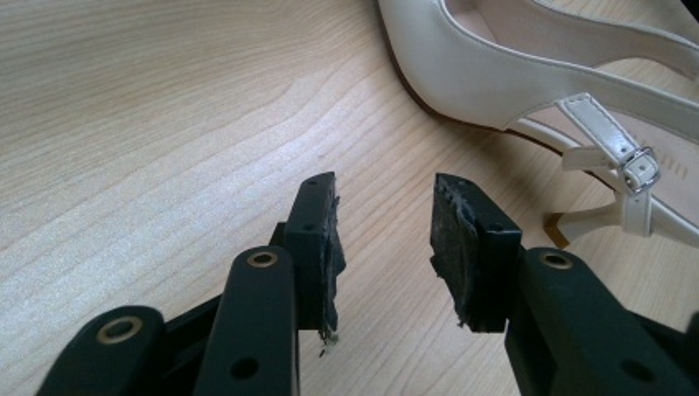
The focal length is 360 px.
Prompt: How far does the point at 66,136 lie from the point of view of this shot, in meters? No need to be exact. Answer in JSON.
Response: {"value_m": 0.12}

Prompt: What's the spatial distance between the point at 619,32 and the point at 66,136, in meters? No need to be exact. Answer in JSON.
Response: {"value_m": 0.23}

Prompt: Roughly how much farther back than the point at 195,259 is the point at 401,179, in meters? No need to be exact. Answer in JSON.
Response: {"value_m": 0.05}

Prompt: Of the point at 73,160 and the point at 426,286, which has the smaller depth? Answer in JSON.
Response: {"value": "point at 73,160"}

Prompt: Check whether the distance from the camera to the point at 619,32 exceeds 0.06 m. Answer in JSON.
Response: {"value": true}

